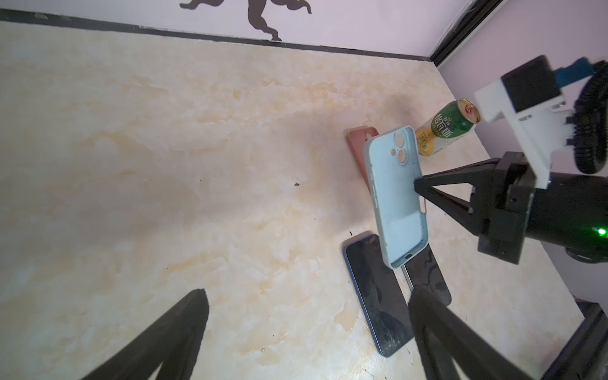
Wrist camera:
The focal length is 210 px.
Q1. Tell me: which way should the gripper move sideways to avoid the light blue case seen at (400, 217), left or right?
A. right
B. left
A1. B

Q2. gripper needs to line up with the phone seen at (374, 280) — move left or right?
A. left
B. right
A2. B

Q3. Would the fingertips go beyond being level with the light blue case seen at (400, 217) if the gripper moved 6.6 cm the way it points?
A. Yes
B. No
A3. B

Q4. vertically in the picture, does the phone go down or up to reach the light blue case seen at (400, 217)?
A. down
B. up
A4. B

